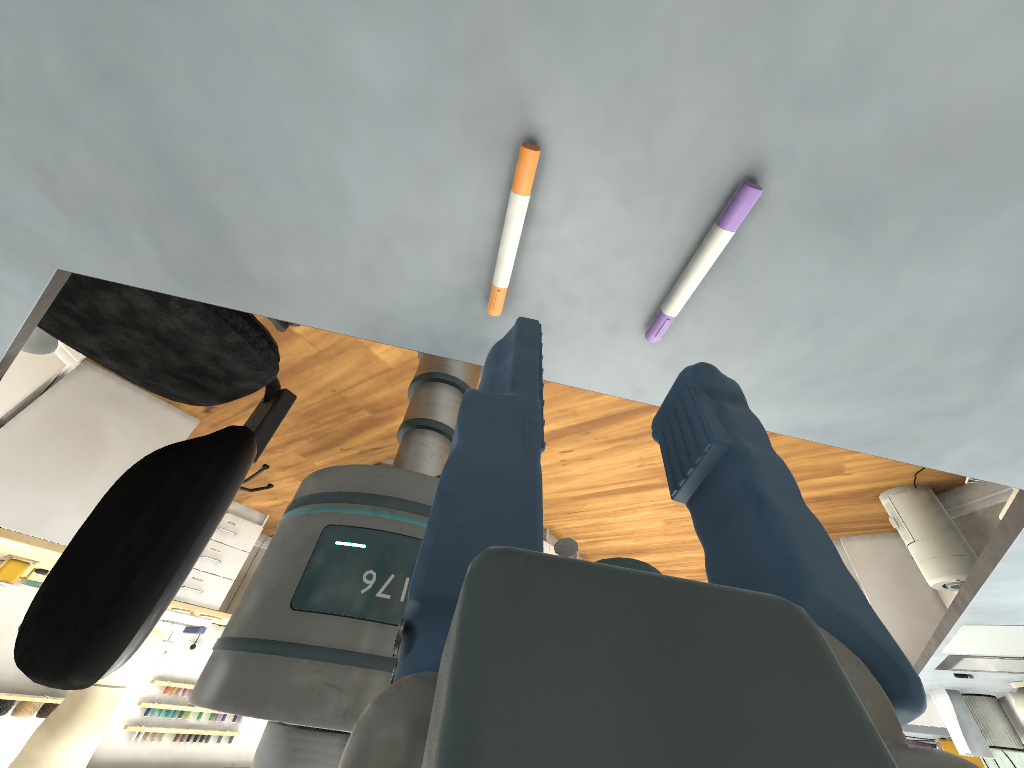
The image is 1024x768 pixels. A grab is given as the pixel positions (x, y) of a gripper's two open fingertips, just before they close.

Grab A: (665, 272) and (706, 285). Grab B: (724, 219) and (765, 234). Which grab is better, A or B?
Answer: A

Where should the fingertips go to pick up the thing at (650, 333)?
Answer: [[671, 265], [711, 276]]

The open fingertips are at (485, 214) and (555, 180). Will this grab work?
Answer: Yes

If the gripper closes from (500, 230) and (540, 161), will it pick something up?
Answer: No

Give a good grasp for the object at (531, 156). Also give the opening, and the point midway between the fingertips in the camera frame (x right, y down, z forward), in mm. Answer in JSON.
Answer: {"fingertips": [[488, 234], [531, 245]], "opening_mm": 37, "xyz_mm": [-2, -120, 312]}

